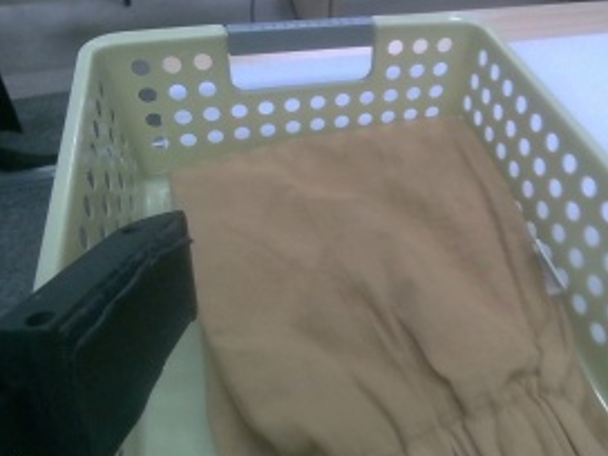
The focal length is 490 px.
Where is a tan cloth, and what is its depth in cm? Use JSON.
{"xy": [394, 363], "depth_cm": 18.8}
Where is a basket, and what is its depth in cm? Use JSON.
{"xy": [159, 115], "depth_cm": 25.9}
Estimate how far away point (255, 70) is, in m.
0.287
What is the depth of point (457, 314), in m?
0.202
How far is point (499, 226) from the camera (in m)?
0.240
